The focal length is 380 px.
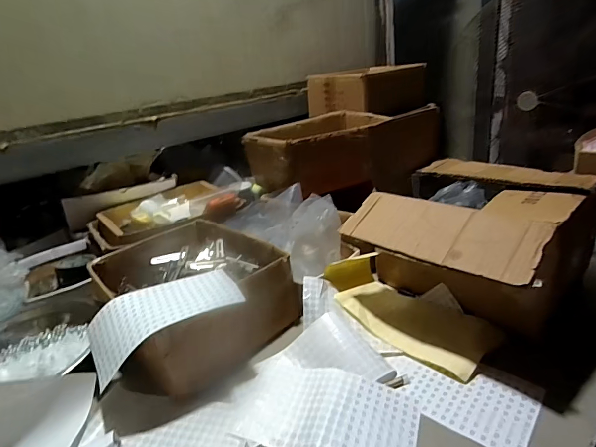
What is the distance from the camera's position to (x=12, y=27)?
730mm

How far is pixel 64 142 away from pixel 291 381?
729 millimetres

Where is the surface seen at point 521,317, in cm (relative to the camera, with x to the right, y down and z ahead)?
(32.1, 13.4, 54.2)

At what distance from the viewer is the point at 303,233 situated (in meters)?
0.70

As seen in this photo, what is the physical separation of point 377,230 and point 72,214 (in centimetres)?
72.1

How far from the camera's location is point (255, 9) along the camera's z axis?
41.41 inches

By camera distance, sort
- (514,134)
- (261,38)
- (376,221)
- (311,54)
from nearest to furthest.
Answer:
(376,221) < (261,38) < (311,54) < (514,134)

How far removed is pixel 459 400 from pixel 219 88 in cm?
90.7

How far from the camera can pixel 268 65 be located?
1.12m

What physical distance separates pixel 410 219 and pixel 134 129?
2.330ft

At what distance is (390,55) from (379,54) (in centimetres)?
4.7

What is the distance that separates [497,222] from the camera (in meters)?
0.52

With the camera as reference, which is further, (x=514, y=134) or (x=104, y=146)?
(x=514, y=134)

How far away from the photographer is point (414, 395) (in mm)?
496

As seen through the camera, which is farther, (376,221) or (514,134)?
(514,134)

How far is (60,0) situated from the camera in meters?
0.76

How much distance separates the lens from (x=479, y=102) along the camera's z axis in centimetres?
207.0

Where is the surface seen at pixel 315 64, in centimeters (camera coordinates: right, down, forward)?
(5.7, -51.8, 123.0)

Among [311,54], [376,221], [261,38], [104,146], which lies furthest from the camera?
[311,54]

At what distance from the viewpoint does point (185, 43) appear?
949mm

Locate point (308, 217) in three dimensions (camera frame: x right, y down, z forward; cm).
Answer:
(1.9, -1.0, 68.6)

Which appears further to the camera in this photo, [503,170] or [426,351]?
[503,170]

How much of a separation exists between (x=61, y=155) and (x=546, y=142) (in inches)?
64.49
